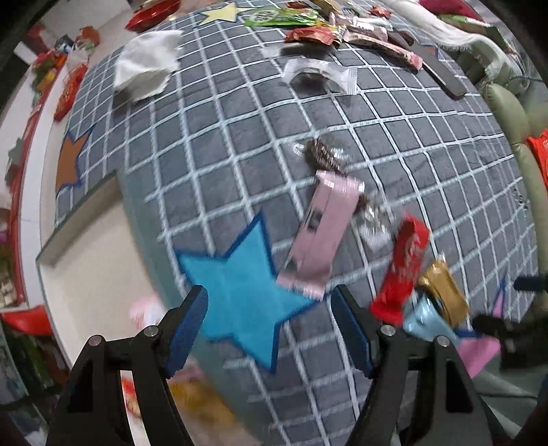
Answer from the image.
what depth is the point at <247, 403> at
14.1 centimetres
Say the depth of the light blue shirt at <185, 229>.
I don't see a light blue shirt.
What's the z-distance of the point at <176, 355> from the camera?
6.2 centimetres
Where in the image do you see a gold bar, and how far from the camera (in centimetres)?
<443, 292>, 13.9 centimetres
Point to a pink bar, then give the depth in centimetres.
<318, 236>, 15.7 centimetres
